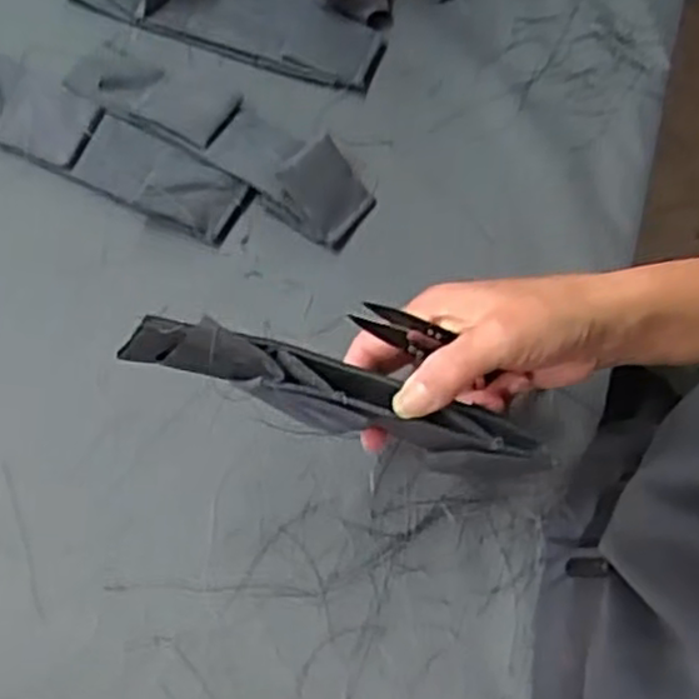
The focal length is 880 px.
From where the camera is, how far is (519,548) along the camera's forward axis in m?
0.45

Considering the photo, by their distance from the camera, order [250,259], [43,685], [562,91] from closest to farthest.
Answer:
1. [43,685]
2. [250,259]
3. [562,91]

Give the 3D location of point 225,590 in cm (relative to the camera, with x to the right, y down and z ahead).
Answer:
(-6.2, 12.0, 43.2)

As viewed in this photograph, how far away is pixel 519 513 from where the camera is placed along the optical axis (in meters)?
0.46

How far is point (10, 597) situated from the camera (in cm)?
42.3

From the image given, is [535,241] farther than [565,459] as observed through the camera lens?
Yes

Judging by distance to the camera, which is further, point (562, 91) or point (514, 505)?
point (562, 91)

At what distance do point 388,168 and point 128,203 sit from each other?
155 millimetres

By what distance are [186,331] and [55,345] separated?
16.8 centimetres

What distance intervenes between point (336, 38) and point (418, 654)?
374mm

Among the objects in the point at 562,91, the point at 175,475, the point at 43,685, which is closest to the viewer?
the point at 43,685

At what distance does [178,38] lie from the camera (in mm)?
567

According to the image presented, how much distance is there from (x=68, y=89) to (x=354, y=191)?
189mm

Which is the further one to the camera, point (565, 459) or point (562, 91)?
point (562, 91)

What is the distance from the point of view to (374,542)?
44.7cm

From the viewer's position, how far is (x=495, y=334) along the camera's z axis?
36.7 centimetres

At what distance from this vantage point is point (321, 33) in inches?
22.25

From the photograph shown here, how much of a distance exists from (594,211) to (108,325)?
0.30m

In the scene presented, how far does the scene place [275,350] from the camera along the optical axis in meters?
0.35

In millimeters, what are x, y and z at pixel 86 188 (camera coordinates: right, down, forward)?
(-152, -93, 515)

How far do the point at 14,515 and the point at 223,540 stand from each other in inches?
4.18

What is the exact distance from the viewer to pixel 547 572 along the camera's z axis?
433 mm

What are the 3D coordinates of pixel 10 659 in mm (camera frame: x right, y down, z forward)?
(-162, 148, 411)
